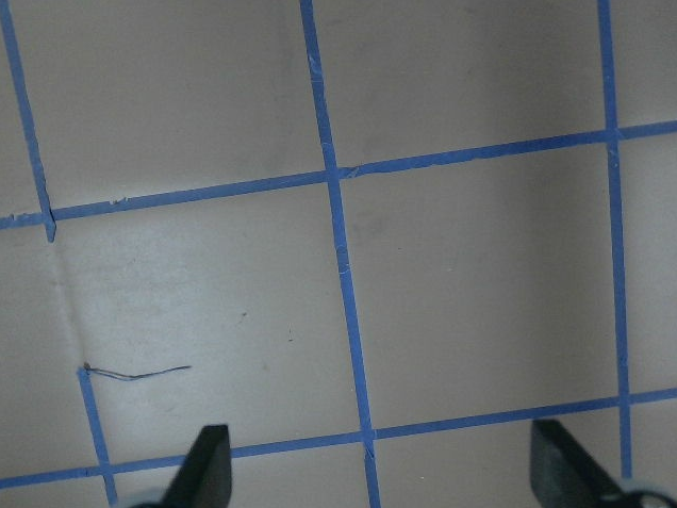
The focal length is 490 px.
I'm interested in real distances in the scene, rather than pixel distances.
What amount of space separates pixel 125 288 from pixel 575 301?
1.318 ft

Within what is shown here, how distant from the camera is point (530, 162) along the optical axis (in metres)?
0.419

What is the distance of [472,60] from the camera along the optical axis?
0.405 metres

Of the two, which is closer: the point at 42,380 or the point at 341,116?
the point at 341,116

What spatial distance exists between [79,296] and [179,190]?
0.132 meters

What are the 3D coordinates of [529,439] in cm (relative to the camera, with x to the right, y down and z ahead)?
(18.5, 17.9, 47.4)

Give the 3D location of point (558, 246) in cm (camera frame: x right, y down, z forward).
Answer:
(19.4, -0.7, 43.1)

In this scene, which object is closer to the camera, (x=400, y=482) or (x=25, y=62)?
(x=25, y=62)

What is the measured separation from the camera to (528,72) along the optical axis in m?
0.407

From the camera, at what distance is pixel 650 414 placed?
0.458 m

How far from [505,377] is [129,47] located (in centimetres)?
43.3

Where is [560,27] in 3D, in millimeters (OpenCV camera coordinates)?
(183, -187, 400)

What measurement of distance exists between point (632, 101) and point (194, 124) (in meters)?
0.370

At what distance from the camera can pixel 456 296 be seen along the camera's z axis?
439mm

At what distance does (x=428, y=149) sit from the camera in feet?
1.368

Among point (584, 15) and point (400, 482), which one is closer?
point (584, 15)

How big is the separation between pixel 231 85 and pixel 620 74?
32.5 cm

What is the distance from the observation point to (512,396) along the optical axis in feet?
1.493

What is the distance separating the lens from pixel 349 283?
0.437 m

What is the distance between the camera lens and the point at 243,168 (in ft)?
1.376

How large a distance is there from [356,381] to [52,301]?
0.918 ft
